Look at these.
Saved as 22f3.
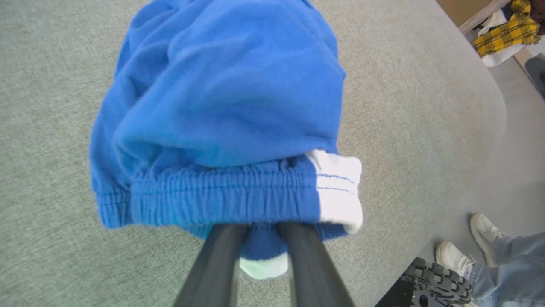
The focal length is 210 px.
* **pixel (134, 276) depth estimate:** 0.114 metres.
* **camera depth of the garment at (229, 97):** 0.068 metres.
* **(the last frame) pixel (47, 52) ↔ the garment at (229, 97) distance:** 0.156 metres.
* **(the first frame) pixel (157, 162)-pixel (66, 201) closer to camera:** Pixel (157, 162).
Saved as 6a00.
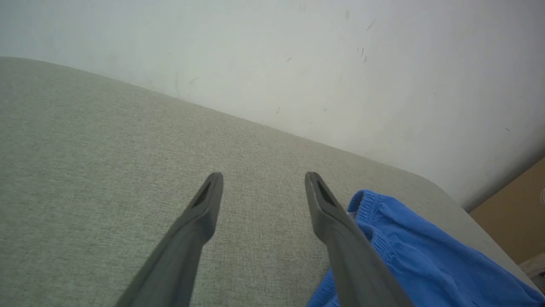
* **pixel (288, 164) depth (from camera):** 0.320 metres.
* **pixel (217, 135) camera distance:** 0.319 metres.
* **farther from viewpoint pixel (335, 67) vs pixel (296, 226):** Pixel (335, 67).
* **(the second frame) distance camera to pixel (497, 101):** 0.622 metres.
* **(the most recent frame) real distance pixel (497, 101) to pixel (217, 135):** 0.857 metres.
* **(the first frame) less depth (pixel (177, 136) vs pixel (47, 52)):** Pixel (177, 136).
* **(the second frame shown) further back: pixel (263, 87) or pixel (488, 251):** Pixel (263, 87).
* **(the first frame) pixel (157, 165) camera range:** 0.074 metres.
